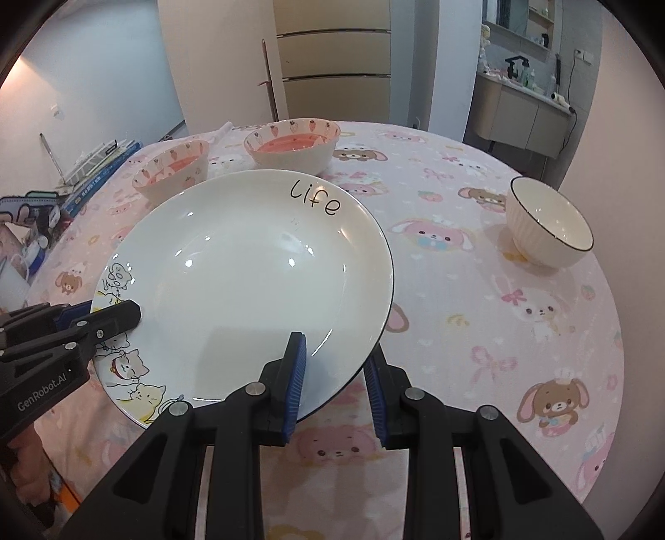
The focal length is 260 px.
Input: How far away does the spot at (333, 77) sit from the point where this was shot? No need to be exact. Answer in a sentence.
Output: The distance from the camera to the spot at (333, 77) is 93 centimeters.
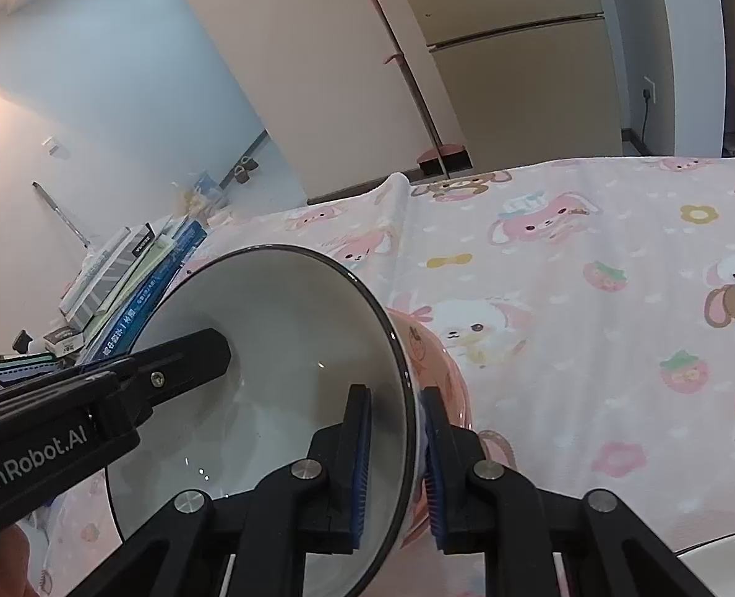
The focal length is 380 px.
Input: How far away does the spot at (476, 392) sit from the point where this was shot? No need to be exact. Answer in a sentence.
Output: The distance from the camera to the spot at (476, 392) is 20 centimeters.
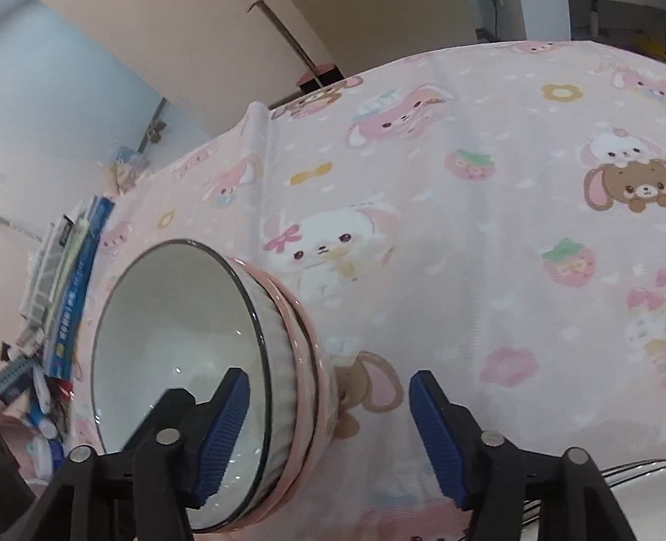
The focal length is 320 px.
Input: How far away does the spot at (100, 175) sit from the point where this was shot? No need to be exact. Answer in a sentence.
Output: The distance from the camera to the spot at (100, 175) is 208 centimeters.
